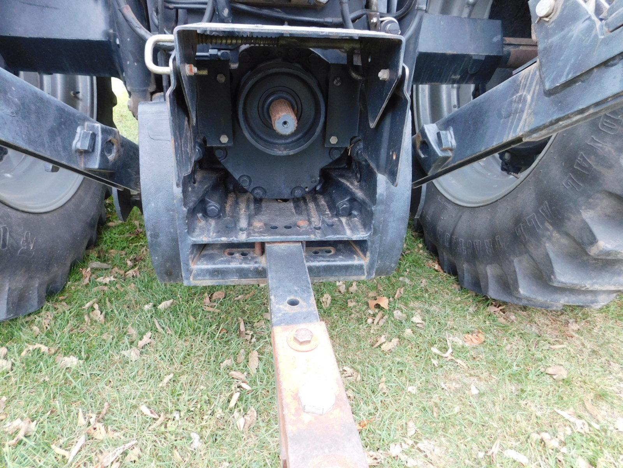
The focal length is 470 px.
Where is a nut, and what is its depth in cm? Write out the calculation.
Location: (317, 396)
Edges: (303, 407), (335, 382)
Span in pixels = sqrt((335 - 303)**2 + (407 - 382)**2) = 41 px
Actual span ~ 4.4 cm
Depth = focal length * actual span / span in pixels = 470 * 4.4 / 41 = 50.4 cm
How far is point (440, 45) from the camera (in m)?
1.017
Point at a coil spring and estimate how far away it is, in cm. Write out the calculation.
Location: (237, 40)
Edges: (199, 39), (278, 42)
Span in pixels = sqrt((278 - 199)**2 + (42 - 39)**2) = 79 px
Actual span ~ 12.4 cm
Depth = focal length * actual span / span in pixels = 470 * 12.4 / 79 = 73.8 cm
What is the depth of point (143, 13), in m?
0.931
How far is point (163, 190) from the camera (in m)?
0.860
